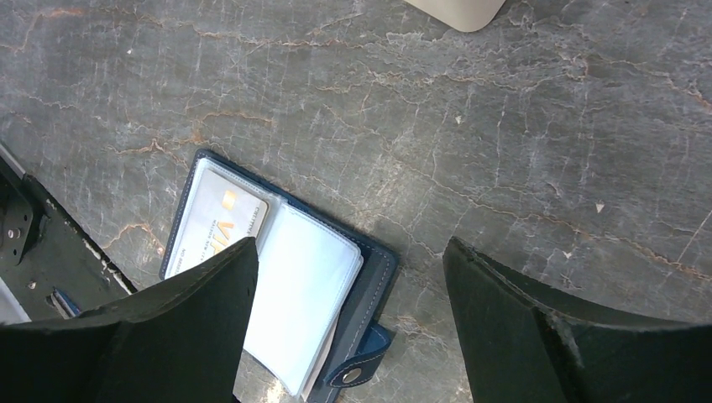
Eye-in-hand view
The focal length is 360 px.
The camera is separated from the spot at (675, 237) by 14.2 cm.
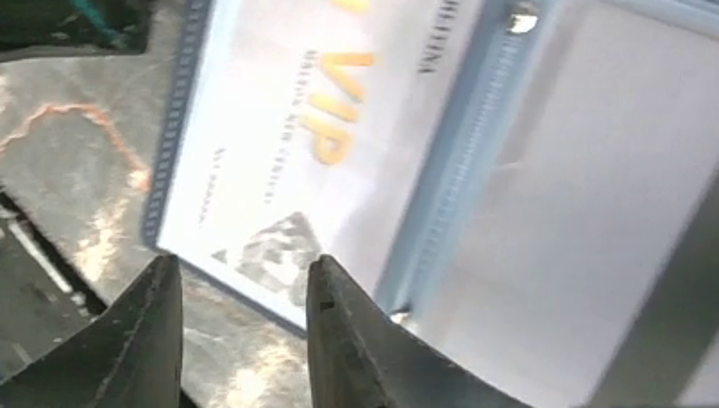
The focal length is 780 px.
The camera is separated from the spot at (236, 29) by 18.5 cm.
